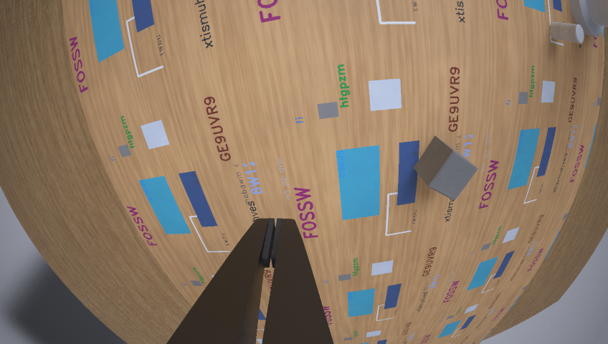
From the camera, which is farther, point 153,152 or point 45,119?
point 45,119

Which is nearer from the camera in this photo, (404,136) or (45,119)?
(404,136)

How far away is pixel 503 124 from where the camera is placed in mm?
199

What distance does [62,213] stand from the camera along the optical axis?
1.518 m

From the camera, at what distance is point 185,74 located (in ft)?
0.610

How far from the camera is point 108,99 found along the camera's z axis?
0.192 m

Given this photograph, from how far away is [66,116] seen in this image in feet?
3.576

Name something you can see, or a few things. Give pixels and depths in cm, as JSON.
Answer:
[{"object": "block", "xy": [444, 168], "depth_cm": 18.3}]

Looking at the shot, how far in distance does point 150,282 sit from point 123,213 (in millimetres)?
841

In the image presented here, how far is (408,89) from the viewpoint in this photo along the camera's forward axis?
0.190 m

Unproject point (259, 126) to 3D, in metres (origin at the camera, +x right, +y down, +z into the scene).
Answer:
(-0.038, -0.040, 0.209)

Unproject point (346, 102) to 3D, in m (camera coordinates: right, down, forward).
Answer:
(0.036, -0.058, 0.198)

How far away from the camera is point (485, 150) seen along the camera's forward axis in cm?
21.5

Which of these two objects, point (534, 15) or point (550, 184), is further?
point (550, 184)

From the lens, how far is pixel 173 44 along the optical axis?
6.78 inches

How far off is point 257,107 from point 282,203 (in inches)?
3.93

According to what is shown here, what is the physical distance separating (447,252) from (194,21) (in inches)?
15.48

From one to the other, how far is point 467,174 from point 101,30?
377 mm
